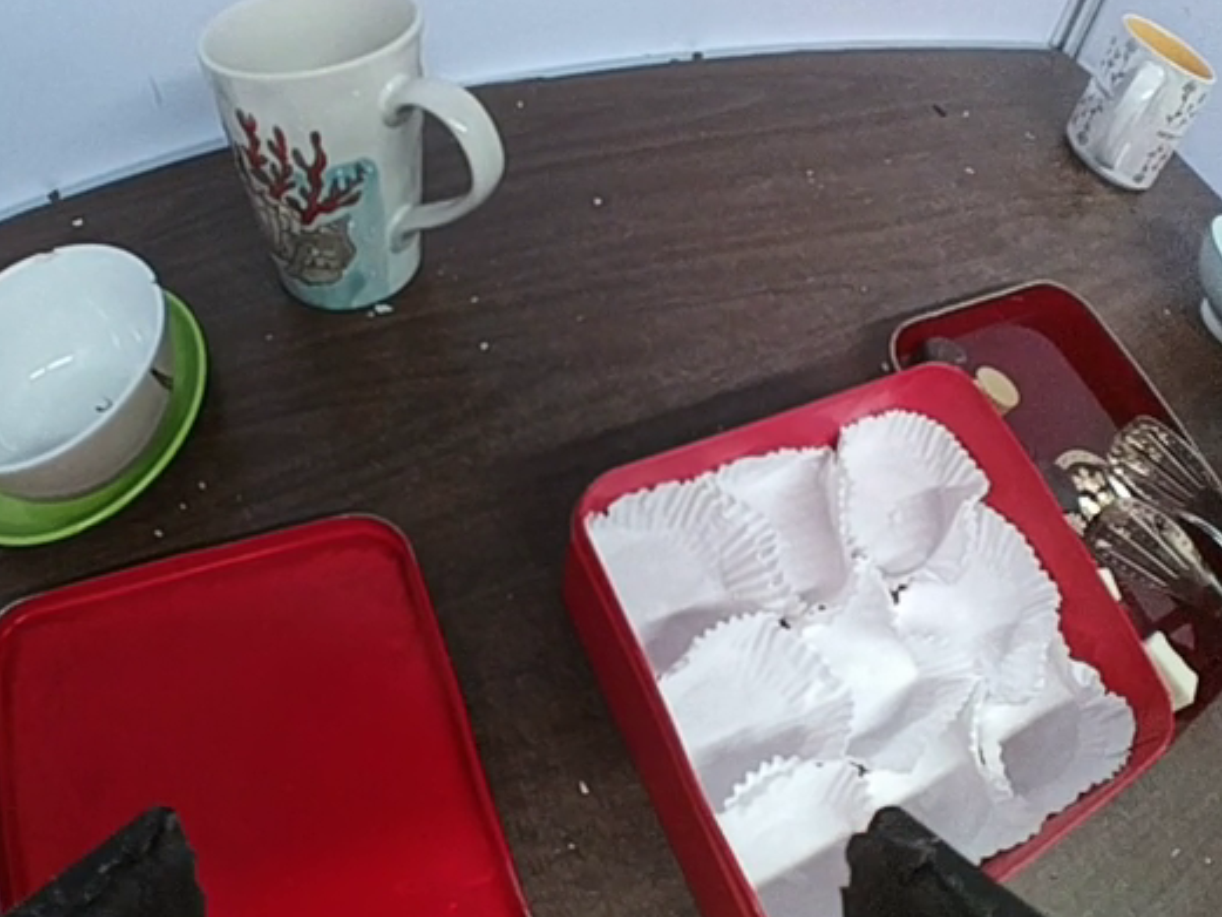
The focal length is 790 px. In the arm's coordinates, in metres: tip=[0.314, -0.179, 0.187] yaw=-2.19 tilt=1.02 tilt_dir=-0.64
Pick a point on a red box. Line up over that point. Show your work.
Red box: at (934, 390)
Going straight down, the gripper lands at: (506, 904)
Gap right in the picture: about 0.178 m
Gap up in the picture: about 0.185 m
Picture right, in the arm's axes = (cos(yaw), sin(yaw)) = (cos(-2.19), sin(-2.19)) = (-0.580, -0.814)
Picture up, in the arm's axes = (-sin(yaw), cos(yaw)) = (0.814, -0.580)
Move = gap right * picture right + gap up * picture up = 0.178 * (-0.580, -0.814) + 0.185 * (0.814, -0.580) = (0.047, -0.252) m
Goal = tip + move = (0.314, -0.179) + (0.047, -0.252) = (0.361, -0.431) m
Length of the move = sqrt(0.047^2 + (-0.252)^2) = 0.256 m
Lined up before moving (within 0.02 m)? 0.256 >= 0.02, so no
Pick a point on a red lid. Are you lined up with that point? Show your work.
Red lid: at (256, 688)
Going straight down, the gripper lands at: (506, 904)
Gap right in the picture: about -0.094 m
Gap up in the picture: about 0.074 m
Picture right, in the arm's axes = (cos(yaw), sin(yaw)) = (cos(-2.19), sin(-2.19)) = (-0.580, -0.814)
Picture up, in the arm's axes = (-sin(yaw), cos(yaw)) = (0.814, -0.580)
Move = gap right * picture right + gap up * picture up = -0.094 * (-0.580, -0.814) + 0.074 * (0.814, -0.580) = (0.115, 0.034) m
Goal = tip + move = (0.314, -0.179) + (0.115, 0.034) = (0.429, -0.145) m
Length of the move = sqrt(0.115^2 + 0.034^2) = 0.120 m
Lined up (within 0.02 m)? 0.120 >= 0.02, so no
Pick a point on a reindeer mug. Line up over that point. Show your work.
Reindeer mug: at (324, 92)
Going straight down, the gripper lands at: (506, 904)
Gap right in the picture: about -0.071 m
Gap up in the picture: about 0.250 m
Picture right, in the arm's axes = (cos(yaw), sin(yaw)) = (cos(-2.19), sin(-2.19)) = (-0.580, -0.814)
Picture up, in the arm's axes = (-sin(yaw), cos(yaw)) = (0.814, -0.580)
Move = gap right * picture right + gap up * picture up = -0.071 * (-0.580, -0.814) + 0.250 * (0.814, -0.580) = (0.245, -0.087) m
Goal = tip + move = (0.314, -0.179) + (0.245, -0.087) = (0.559, -0.266) m
Length of the move = sqrt(0.245^2 + (-0.087)^2) = 0.260 m
Lined up before moving (within 0.02 m)? 0.260 >= 0.02, so no
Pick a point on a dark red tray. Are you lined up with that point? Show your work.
Dark red tray: at (1035, 331)
Going straight down, the gripper lands at: (506, 904)
Gap right in the picture: about 0.299 m
Gap up in the picture: about 0.266 m
Picture right, in the arm's axes = (cos(yaw), sin(yaw)) = (cos(-2.19), sin(-2.19)) = (-0.580, -0.814)
Picture up, in the arm's axes = (-sin(yaw), cos(yaw)) = (0.814, -0.580)
Move = gap right * picture right + gap up * picture up = 0.299 * (-0.580, -0.814) + 0.266 * (0.814, -0.580) = (0.043, -0.398) m
Goal = tip + move = (0.314, -0.179) + (0.043, -0.398) = (0.357, -0.577) m
Length of the move = sqrt(0.043^2 + (-0.398)^2) = 0.400 m
Lined up (within 0.02 m)? 0.400 >= 0.02, so no
